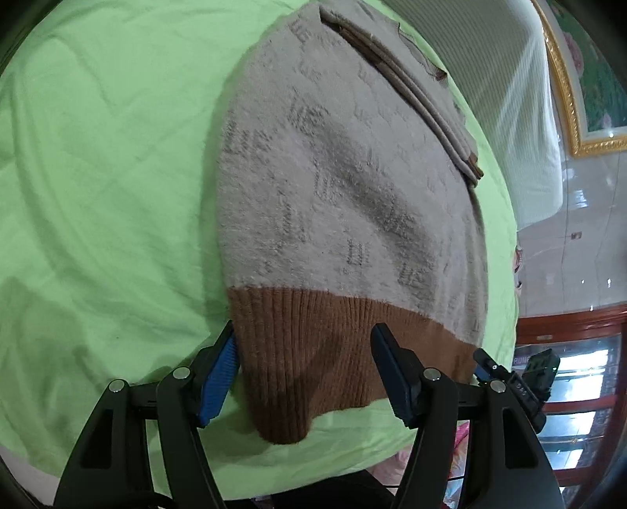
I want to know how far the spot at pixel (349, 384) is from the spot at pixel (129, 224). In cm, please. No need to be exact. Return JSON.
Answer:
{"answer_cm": 16}
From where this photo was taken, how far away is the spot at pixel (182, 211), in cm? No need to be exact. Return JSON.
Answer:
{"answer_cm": 11}
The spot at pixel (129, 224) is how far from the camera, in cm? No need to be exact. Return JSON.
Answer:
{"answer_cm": 9}
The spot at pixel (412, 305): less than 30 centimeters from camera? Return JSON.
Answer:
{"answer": true}
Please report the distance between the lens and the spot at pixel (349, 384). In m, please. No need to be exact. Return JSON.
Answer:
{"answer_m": 0.15}
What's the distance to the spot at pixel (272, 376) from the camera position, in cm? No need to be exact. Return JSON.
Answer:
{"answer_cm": 11}
